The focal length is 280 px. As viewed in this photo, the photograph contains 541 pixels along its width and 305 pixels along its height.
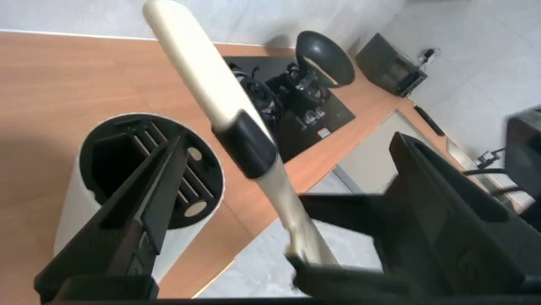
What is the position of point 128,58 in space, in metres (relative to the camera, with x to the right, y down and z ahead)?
(-0.338, -0.234, 0.663)

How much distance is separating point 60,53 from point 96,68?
0.212 feet

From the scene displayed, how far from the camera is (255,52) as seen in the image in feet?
3.403

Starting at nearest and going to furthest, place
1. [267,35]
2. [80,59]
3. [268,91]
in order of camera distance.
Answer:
[80,59] < [268,91] < [267,35]

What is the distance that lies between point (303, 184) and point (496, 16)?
63.63 inches

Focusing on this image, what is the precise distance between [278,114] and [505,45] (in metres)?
1.501

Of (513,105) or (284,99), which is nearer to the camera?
(284,99)

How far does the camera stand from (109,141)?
0.853 feet

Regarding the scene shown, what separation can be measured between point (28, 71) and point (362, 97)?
1.313m

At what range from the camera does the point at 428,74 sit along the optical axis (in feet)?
5.705

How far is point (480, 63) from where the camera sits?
158.4cm

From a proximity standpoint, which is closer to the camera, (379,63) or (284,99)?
(284,99)

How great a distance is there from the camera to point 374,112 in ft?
4.570

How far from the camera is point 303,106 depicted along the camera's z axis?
99.0 cm

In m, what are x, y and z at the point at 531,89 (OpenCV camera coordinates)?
(1.423, -0.359, 1.474)

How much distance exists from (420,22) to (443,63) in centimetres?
28.6

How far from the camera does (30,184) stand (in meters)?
0.374

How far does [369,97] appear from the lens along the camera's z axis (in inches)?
58.35

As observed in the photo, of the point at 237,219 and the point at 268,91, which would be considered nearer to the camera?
the point at 237,219

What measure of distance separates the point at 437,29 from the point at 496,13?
0.902ft

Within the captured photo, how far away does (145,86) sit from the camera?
63.7 centimetres

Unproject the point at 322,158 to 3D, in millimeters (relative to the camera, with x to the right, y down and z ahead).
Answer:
(165, 9, 841)

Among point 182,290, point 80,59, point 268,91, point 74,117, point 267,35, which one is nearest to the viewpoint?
point 182,290
